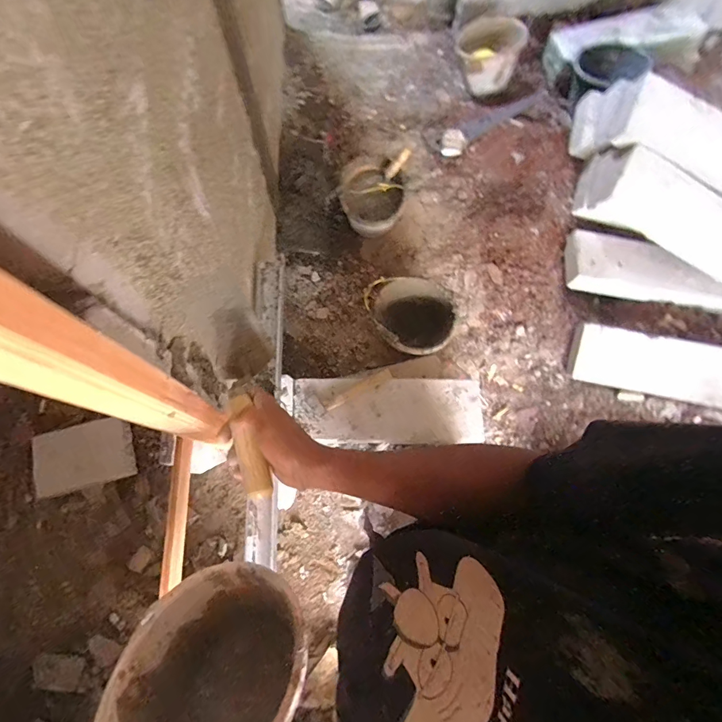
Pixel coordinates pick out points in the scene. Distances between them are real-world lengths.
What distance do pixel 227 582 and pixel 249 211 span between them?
0.952m

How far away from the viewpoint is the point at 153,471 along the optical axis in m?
1.301

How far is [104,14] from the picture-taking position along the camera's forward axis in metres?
0.477

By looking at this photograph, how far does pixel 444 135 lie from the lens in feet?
5.125

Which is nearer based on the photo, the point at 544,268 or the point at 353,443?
the point at 353,443

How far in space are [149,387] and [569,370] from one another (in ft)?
4.442

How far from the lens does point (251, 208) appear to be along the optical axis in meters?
1.171

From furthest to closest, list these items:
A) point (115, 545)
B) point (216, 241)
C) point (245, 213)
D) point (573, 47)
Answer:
1. point (573, 47)
2. point (115, 545)
3. point (245, 213)
4. point (216, 241)

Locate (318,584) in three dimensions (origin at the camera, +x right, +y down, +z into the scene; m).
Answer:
(-0.132, 0.692, 1.225)

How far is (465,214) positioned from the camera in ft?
4.986

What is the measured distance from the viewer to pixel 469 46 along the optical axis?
1.598m

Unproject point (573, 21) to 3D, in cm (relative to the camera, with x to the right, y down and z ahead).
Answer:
(80.8, -129.1, 150.8)

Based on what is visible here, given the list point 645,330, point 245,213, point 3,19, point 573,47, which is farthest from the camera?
point 573,47

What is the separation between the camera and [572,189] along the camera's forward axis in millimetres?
1402

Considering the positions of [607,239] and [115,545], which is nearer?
[115,545]

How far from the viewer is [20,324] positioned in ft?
1.060

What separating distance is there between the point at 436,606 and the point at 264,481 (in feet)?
0.741

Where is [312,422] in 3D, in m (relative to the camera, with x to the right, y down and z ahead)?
(-0.149, 0.190, 1.217)

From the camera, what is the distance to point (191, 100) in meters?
0.731

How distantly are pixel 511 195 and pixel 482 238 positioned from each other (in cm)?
20.9

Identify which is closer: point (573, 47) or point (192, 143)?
point (192, 143)

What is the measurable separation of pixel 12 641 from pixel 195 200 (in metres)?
1.388

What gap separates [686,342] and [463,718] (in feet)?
4.975
